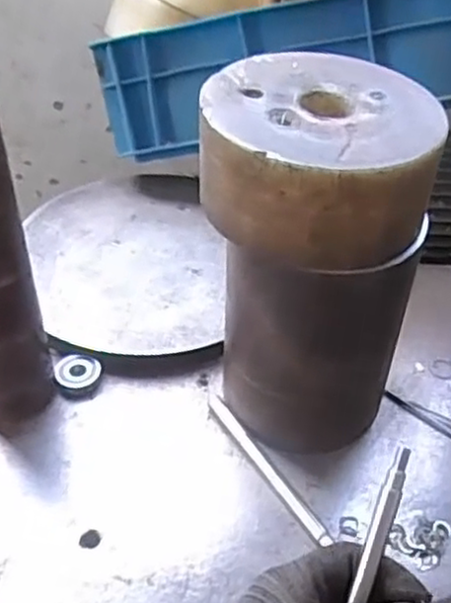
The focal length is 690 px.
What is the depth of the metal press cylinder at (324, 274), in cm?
49.4
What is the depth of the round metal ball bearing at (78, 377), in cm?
55.7
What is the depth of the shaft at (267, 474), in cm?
51.6
